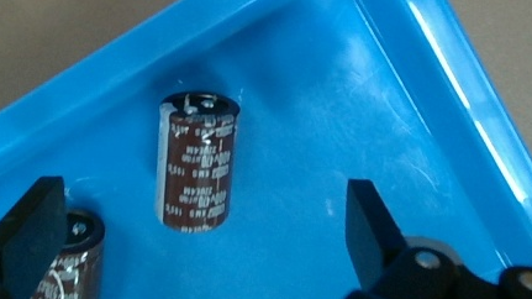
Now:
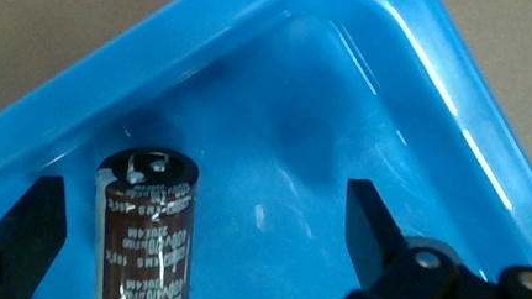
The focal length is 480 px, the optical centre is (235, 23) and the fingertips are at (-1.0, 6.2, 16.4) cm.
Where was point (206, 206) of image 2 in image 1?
[244, 139]
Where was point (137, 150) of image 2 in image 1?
[190, 92]
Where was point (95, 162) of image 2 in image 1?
[157, 100]
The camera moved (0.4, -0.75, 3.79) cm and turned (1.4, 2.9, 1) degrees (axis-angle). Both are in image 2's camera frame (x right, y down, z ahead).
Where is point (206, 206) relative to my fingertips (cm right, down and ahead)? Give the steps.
Match in image 1: (244, 139)
Lens distortion: small
With the camera's turn undone = (244, 139) rotated by (-1.4, -2.9, -1) degrees = (222, 152)
Shift in y = 152 − 206 = -54 px
Pixels from centre = 152 − 23 = 129 px
Depth = (focal length × move down − pixels from centre × move ahead) ÷ shift = (480 × (-0.75) − 129 × 3.79) ÷ (-54) = (-360 − 488.91) ÷ (-54) = -848.91 ÷ (-54) = 15.7 cm
Right of the camera = (x − centre x) × depth ÷ focal length = (206 − 235) × 15.7 ÷ 480 = -0.9 cm
Down from the camera = (y − centre y) × depth ÷ focal length = (206 − 23) × 15.7 ÷ 480 = 6.0 cm
Offset = (right, down, depth) − fingertips = (-0.9, 6.0, 15.7) − (-1.0, 6.2, 16.4) = (0.1, -0.2, -0.7) cm
Between the fingers? yes
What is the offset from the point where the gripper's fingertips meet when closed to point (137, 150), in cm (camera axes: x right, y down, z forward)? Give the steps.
Match in image 1: (190, 92)
Lens distortion: small
With the camera's turn undone = (190, 92) rotated by (-1.4, -2.9, -1) degrees = (166, 105)
Shift in y = 105 − 150 = -45 px
Pixels from centre = 105 − 23 = 82 px
Depth = (focal length × move down − pixels from centre × move ahead) ÷ shift = (480 × (-0.75) − 82 × 3.79) ÷ (-45) = (-360 − 310.78) ÷ (-45) = -670.78 ÷ (-45) = 14.9 cm
Right of the camera = (x − centre x) × depth ÷ focal length = (137 − 235) × 14.9 ÷ 480 = -3.0 cm
Down from the camera = (y − centre y) × depth ÷ focal length = (150 − 23) × 14.9 ÷ 480 = 3.9 cm
Offset = (right, down, depth) − fingertips = (-3.0, 3.9, 14.9) − (-1.0, 6.2, 16.4) = (-2.0, -2.3, -1.5) cm
Between the fingers? no
